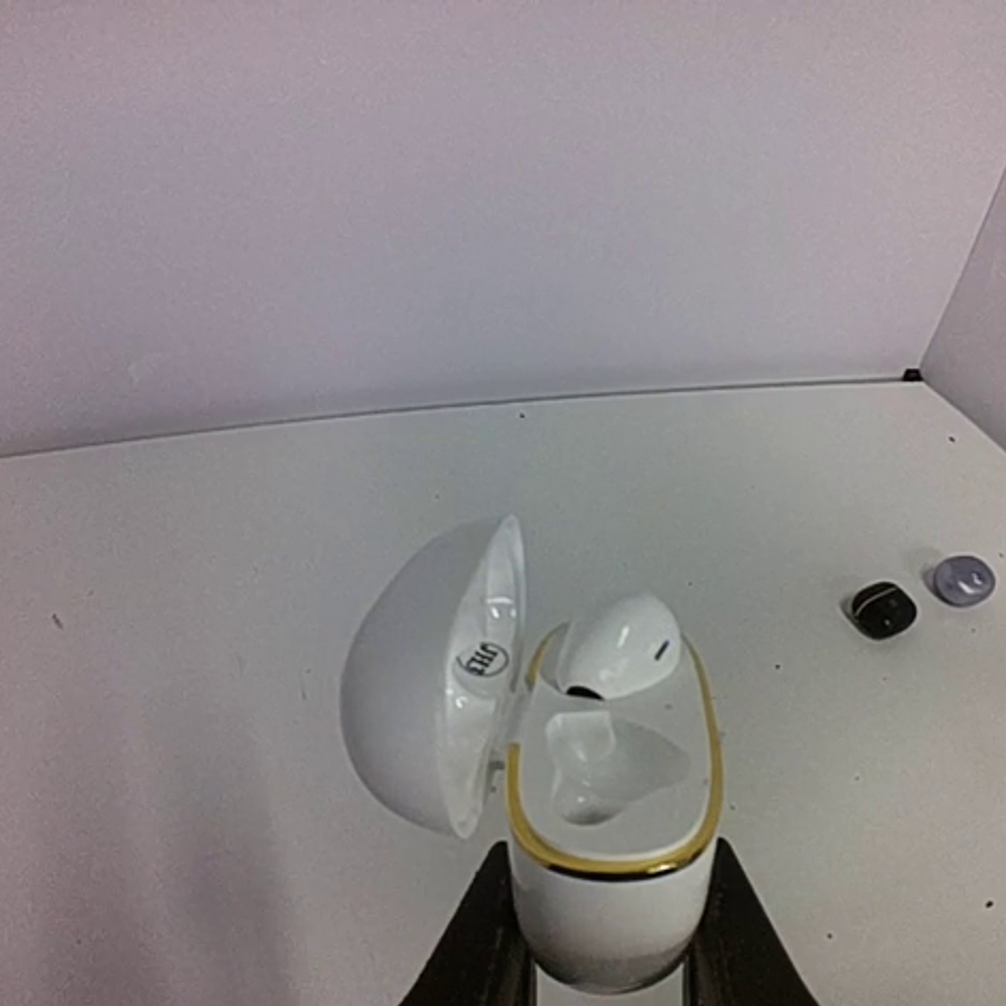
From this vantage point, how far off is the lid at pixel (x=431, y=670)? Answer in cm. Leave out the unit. 8.0
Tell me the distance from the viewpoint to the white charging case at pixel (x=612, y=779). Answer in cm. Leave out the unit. 7.2
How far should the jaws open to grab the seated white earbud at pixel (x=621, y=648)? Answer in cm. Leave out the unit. 1.1
